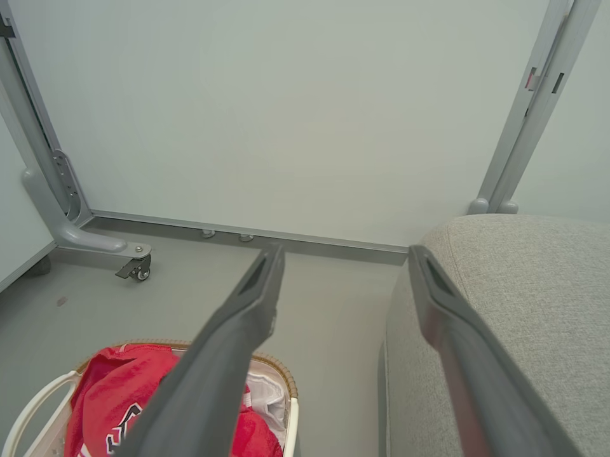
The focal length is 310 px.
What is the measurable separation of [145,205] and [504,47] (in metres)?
0.84

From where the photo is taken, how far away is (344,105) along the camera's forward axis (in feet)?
1.94

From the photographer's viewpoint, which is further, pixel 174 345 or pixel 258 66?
pixel 258 66

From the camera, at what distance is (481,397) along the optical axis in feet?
0.19

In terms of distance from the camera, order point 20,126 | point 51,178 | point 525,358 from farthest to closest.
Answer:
point 51,178 → point 20,126 → point 525,358

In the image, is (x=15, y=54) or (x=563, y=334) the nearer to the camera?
(x=563, y=334)

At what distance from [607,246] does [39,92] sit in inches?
39.94

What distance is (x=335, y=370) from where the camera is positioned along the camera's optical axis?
569mm

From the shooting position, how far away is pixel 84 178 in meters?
0.79

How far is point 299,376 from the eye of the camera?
56.3 cm

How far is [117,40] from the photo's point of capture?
0.59 meters

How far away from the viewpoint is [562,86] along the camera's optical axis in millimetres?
505

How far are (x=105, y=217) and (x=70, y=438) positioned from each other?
0.62 metres

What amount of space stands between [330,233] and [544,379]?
58.1cm

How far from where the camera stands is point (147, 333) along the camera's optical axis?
63.9 cm

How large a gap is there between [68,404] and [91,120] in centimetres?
56.4

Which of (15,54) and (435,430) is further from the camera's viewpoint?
(15,54)

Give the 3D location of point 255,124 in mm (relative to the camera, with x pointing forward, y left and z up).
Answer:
(643, 99, 211)

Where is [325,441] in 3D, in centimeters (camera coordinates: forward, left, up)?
(47.5, -3.2, -33.1)

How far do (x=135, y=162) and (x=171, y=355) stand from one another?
0.50 meters

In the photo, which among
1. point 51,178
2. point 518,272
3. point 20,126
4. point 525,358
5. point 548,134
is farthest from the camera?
point 51,178

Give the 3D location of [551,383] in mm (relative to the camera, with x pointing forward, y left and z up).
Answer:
(204, -178, -113)

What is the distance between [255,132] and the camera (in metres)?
0.65
